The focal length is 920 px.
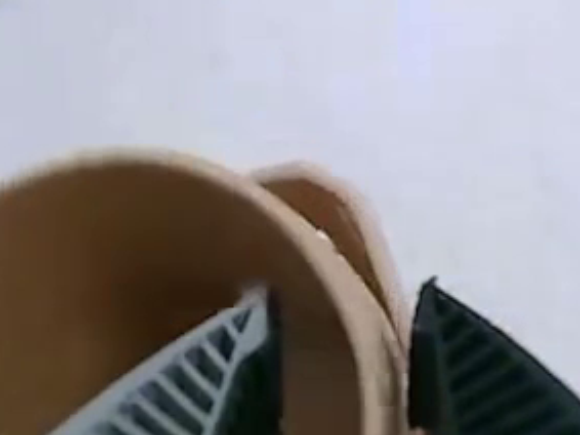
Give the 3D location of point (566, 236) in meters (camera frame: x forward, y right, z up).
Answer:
(0.300, 0.091, -0.006)

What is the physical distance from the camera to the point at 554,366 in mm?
290

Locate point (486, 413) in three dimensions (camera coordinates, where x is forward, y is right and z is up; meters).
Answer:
(0.105, 0.022, -0.022)

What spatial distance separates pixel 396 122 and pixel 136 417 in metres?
0.240

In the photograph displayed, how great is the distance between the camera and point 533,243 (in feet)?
0.994

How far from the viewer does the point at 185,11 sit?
37.7 cm

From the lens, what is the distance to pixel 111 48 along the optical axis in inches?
15.11

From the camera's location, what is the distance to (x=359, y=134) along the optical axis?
33.6cm

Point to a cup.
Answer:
(44, 267)

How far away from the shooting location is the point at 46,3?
402 millimetres

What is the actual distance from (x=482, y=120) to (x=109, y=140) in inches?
5.81

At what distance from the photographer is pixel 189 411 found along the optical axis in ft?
0.348

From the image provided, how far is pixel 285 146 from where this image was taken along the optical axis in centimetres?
34.3

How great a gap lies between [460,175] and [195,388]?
0.222m
